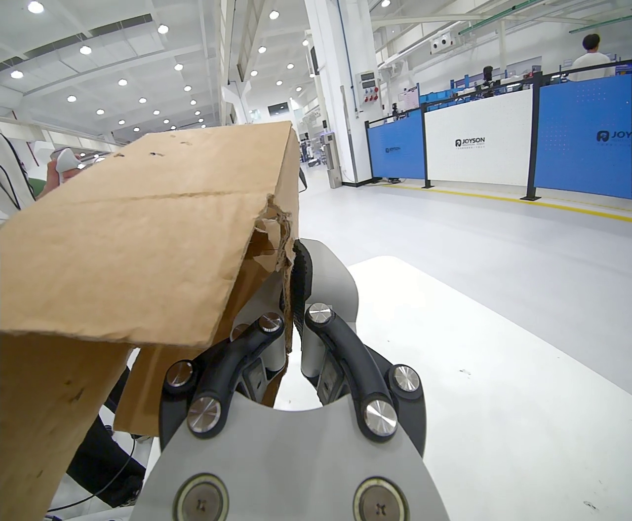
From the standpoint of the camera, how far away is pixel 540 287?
4.181ft

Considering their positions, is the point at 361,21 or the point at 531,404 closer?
the point at 531,404

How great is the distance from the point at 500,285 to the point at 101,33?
5655 millimetres

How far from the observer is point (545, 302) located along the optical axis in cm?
118.0

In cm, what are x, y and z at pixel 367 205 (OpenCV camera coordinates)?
(82.6, -71.7, 333.7)

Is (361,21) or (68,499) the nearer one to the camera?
(68,499)

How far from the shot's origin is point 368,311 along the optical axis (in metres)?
0.49

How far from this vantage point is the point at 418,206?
2833 millimetres

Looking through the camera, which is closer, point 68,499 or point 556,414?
point 556,414

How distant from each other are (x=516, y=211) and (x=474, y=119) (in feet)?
3.69

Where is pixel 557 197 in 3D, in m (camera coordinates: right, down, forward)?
(2.332, -0.571, 2.083)

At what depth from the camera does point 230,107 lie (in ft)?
17.05

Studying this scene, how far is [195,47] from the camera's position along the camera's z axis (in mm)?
4120

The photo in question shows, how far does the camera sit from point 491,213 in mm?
2217

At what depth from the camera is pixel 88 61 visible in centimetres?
357.5

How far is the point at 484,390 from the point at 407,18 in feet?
19.31

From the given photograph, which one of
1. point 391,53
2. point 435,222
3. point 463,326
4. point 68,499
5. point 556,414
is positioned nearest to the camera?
point 556,414

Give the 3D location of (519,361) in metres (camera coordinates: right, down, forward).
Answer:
(0.295, 0.143, 0.321)

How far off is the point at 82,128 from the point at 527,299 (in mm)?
7761

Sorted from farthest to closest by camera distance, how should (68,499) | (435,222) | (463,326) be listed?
(435,222), (68,499), (463,326)

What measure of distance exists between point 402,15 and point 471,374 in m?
6.28

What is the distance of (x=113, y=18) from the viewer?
2.94 m

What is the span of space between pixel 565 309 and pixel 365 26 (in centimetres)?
399.3
